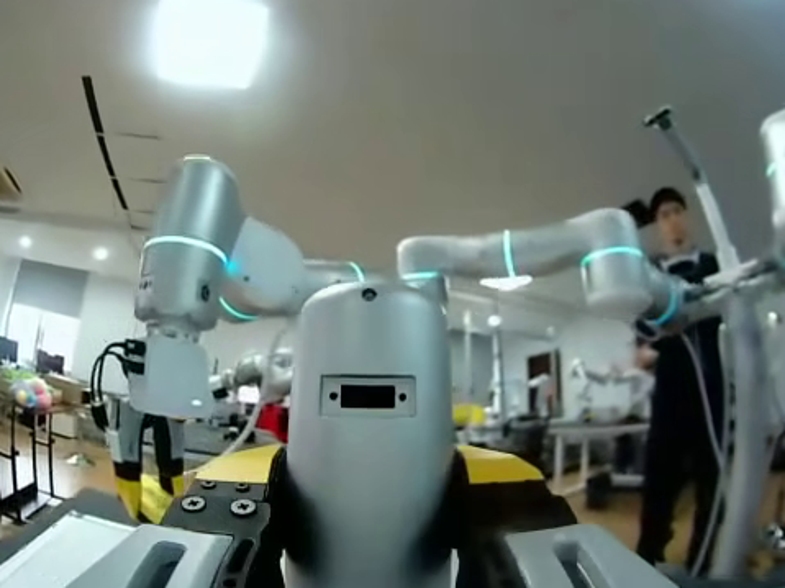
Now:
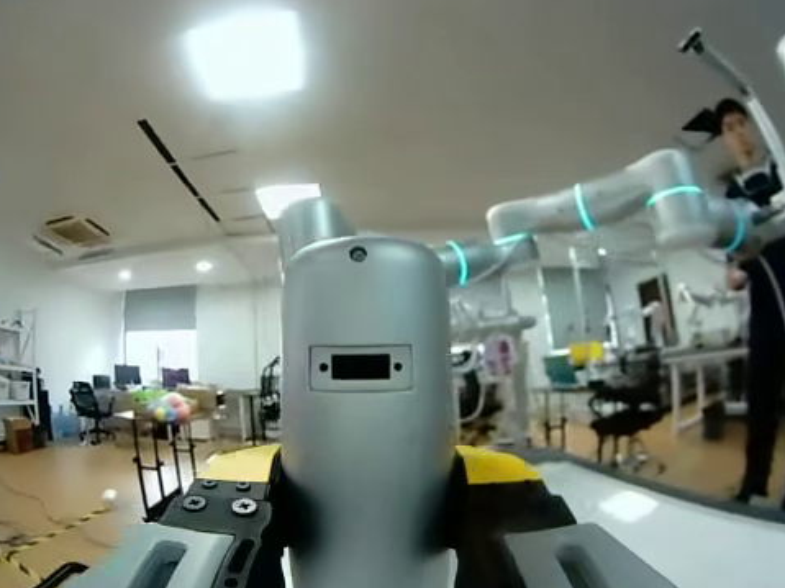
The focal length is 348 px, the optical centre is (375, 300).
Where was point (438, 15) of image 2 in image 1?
[402, 52]
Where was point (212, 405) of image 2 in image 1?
[76, 401]
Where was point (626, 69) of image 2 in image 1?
[569, 148]
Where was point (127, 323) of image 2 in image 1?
[15, 293]
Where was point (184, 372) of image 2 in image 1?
[59, 360]
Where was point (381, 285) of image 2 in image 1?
moved
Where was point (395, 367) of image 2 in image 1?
moved
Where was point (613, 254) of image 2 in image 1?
[507, 325]
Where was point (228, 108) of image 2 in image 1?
[169, 90]
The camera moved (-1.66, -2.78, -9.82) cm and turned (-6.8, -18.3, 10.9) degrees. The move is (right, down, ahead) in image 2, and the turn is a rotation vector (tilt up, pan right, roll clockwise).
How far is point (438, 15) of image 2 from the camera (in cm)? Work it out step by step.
Match in image 1: (402, 52)
Lens distortion: too large to triangulate
Depth by eye ≈ 137.4 cm
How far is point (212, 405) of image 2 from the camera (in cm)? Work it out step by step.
Match in image 1: (76, 401)
Lens distortion: too large to triangulate
Depth by eye ≈ 230.6 cm
